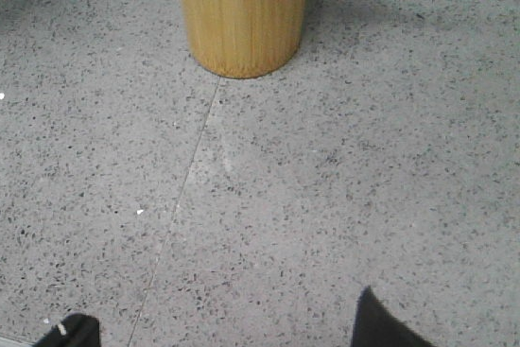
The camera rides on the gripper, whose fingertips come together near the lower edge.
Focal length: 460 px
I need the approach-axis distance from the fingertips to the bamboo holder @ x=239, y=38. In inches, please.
8.1in
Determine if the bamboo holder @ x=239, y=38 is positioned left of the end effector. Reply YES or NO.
NO
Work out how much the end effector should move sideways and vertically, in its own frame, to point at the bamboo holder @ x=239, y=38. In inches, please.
right: 0.4in; up: 2.8in
